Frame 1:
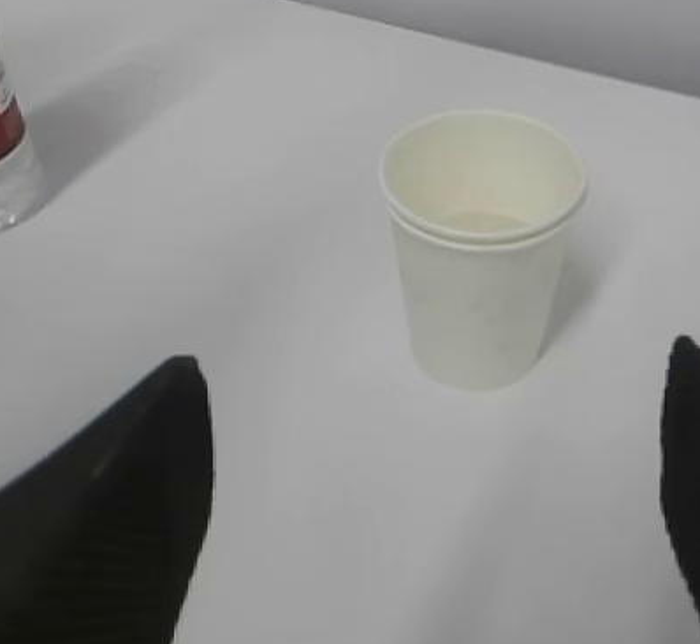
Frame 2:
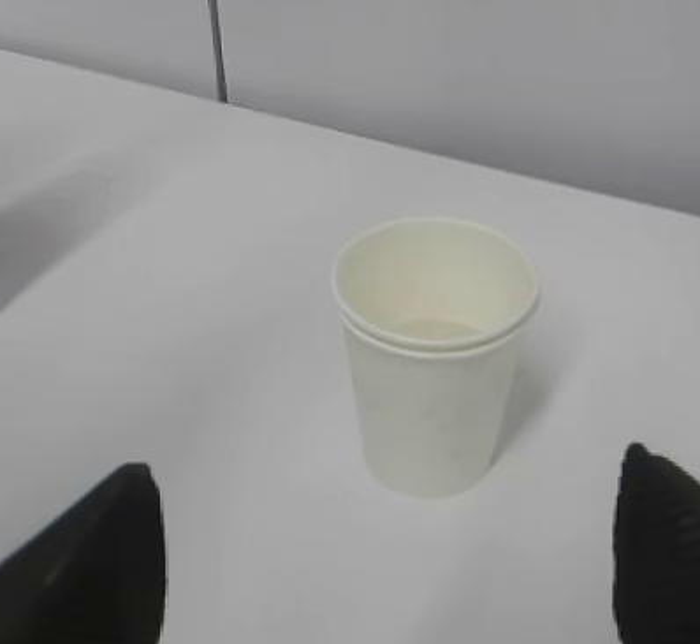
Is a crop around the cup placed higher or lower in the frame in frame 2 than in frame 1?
lower
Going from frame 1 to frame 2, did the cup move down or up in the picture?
down
